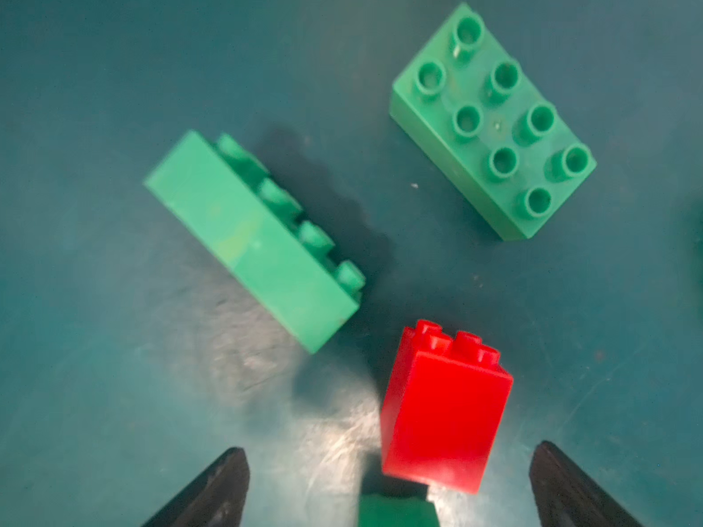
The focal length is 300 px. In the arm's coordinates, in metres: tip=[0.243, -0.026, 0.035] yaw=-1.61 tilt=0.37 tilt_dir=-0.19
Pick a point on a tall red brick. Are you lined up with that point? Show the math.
Tall red brick: at (445, 405)
Going straight down, the gripper lands at: (384, 450)
Offset right in the picture ≈ 0.019 m
Offset up in the picture ≈ 0.013 m
Picture right, in the arm's axes = (cos(yaw), sin(yaw)) = (cos(-1.61), sin(-1.61)) = (-0.039, -0.999)
Picture up, in the arm's axes = (-sin(yaw), cos(yaw)) = (0.999, -0.039)
Move = offset right × picture right + offset up × picture up = 0.019 × (-0.039, -0.999) + 0.013 × (0.999, -0.039) = (0.012, -0.019) m
New position = tip + move = (0.243, -0.026) + (0.012, -0.019) = (0.255, -0.045) m
Distance to move = √(0.012² + (-0.019)²) = 0.022 m
Lined up (within 0.02 m)? 0.022 ≥ 0.02, so no
